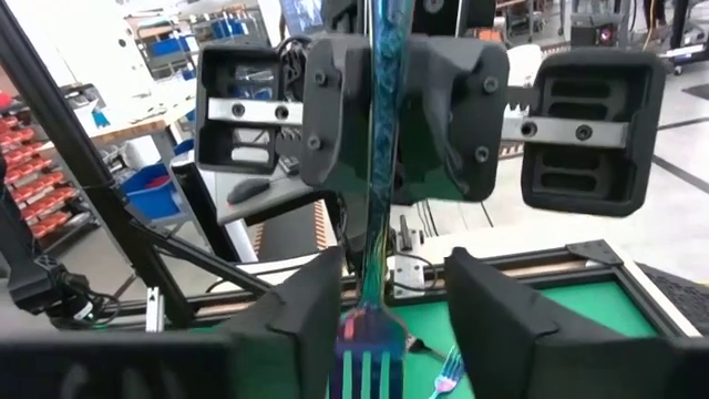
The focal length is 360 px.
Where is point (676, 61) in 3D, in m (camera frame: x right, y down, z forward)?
(3.156, -1.387, 3.540)

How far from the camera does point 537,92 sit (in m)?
0.147

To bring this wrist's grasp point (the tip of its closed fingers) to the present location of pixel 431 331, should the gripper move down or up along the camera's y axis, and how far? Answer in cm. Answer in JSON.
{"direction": "down", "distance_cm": 17.7}

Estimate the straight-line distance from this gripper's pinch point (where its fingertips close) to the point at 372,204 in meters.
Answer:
0.019

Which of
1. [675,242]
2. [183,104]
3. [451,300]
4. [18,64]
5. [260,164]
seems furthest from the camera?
[183,104]

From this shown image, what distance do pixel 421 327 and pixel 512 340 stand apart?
0.512 meters

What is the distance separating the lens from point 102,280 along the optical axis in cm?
239.5

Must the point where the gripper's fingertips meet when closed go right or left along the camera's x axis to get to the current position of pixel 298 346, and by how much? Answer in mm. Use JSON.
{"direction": "left", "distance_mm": 21}

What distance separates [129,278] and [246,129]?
2.668 m

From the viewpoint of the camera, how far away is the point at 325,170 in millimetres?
140

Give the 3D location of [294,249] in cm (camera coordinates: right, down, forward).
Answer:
(-37.2, 28.0, 204.9)

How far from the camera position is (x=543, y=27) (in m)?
5.058

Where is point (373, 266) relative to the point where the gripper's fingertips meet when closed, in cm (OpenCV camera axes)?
(-0.6, 0.2, 0.2)

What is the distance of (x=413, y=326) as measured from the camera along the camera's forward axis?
54.8 centimetres

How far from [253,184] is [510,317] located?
94.8cm

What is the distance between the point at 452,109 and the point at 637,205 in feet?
0.267

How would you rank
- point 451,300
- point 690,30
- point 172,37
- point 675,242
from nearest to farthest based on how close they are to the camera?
point 451,300 → point 675,242 → point 690,30 → point 172,37

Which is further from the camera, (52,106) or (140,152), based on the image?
(140,152)

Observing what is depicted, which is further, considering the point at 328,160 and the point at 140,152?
the point at 140,152

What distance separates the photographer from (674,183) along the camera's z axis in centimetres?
212.9

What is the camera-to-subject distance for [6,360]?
0.036 metres

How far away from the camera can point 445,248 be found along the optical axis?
27.08 inches

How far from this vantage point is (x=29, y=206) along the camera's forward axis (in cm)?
292.4

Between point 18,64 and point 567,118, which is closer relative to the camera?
point 567,118

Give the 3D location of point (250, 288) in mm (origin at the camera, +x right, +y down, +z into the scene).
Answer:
(-180, 146, 595)

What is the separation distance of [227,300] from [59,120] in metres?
0.391

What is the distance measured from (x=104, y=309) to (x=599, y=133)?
2.888 feet
